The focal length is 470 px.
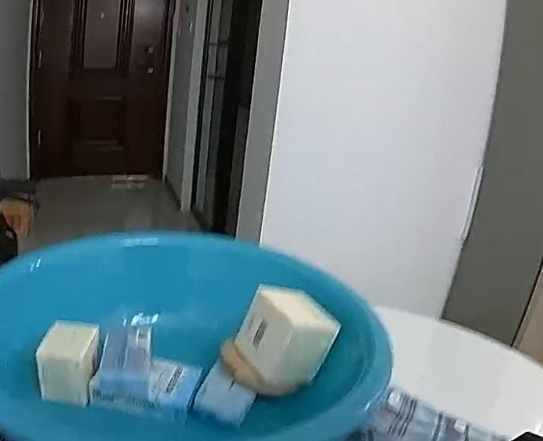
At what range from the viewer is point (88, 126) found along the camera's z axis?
3.902 metres

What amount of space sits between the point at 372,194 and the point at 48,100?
312.2 centimetres

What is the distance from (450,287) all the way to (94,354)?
1.992 m

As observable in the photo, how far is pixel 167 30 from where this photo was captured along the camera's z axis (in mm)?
3844

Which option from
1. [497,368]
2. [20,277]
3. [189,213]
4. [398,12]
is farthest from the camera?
[189,213]

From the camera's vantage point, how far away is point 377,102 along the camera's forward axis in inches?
66.84

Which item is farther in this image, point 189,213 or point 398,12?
point 189,213

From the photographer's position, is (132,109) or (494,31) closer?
(494,31)

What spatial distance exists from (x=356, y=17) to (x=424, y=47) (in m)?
0.298

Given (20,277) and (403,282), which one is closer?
(20,277)

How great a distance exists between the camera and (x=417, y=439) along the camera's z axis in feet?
1.253

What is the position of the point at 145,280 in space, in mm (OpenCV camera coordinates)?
(-134, 62, 487)

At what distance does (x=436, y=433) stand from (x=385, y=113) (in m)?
1.486

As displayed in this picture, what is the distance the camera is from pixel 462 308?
1.987 metres

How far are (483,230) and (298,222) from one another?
824mm

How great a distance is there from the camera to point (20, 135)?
3.403 metres

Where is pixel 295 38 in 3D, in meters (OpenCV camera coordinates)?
(0.092, -0.632, 1.538)

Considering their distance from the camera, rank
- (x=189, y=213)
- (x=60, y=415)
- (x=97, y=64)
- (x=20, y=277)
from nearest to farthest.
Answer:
(x=60, y=415) < (x=20, y=277) < (x=189, y=213) < (x=97, y=64)

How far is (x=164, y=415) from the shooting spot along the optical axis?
1.165 feet

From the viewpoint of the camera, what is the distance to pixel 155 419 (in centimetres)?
35.7

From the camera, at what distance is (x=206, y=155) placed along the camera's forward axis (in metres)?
3.050

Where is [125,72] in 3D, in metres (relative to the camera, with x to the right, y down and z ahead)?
(-1.208, -1.350, 3.858)

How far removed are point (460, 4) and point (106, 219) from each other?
8.186ft
